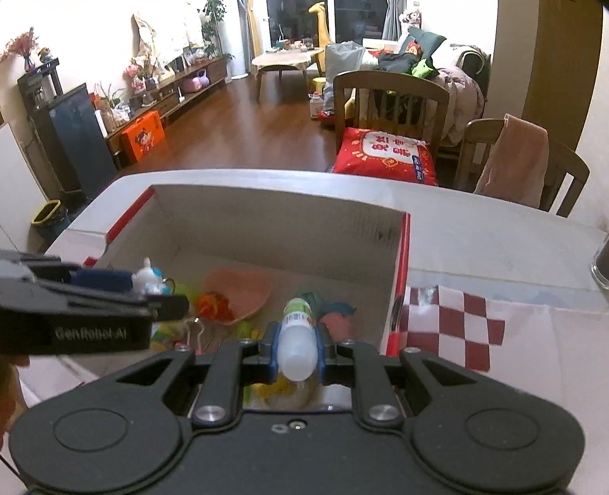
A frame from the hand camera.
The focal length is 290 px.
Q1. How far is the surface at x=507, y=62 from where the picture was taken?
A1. 119.4 cm

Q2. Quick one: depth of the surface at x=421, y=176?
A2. 85.5 cm

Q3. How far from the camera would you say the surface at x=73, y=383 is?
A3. 23.4 cm

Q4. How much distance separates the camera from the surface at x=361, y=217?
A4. 25.8 cm

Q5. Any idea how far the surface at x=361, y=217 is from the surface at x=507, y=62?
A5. 187.6 cm

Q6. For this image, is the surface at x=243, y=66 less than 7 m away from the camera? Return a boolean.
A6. true

